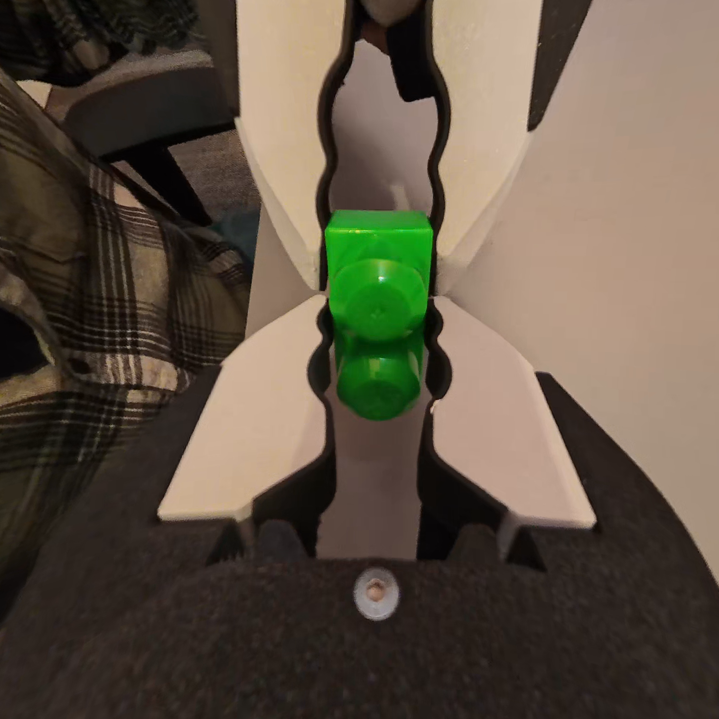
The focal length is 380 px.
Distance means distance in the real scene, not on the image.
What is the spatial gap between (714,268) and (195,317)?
35.4cm

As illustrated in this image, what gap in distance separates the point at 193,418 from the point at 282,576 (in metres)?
0.040

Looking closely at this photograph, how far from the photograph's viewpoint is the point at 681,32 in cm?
22.3

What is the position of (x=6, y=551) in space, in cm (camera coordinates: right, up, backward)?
(-17.7, -9.5, -21.4)

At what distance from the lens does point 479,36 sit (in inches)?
3.37

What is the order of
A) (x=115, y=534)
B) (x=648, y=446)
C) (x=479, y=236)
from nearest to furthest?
(x=115, y=534) → (x=479, y=236) → (x=648, y=446)

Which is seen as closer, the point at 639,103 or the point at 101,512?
the point at 101,512

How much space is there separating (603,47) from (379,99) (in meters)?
0.158

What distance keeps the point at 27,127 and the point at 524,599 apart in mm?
329

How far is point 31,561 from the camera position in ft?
0.772

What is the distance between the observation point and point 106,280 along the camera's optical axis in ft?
0.868

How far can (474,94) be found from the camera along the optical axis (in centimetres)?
9.2

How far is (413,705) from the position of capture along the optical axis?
0.142 ft

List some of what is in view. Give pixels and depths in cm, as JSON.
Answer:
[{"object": "dark chair", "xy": [137, 114], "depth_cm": 41.1}]

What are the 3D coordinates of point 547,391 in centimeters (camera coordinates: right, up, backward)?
(4.3, -0.7, -8.6)

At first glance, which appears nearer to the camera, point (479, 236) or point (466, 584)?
point (466, 584)

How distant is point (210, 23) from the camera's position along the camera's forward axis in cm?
9.0

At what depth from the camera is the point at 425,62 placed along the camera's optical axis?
9.3cm
